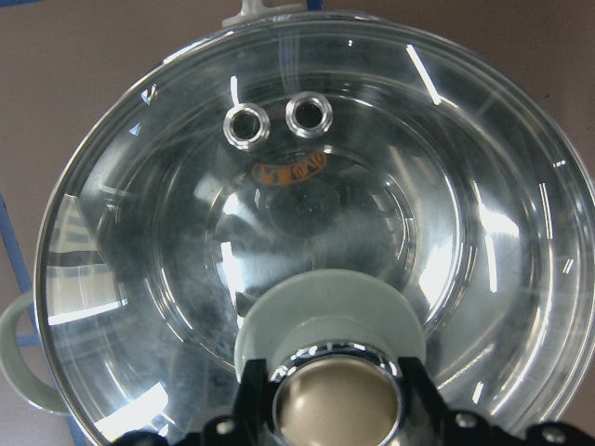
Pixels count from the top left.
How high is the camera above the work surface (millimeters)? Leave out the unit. 300
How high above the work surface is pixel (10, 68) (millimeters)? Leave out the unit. 0
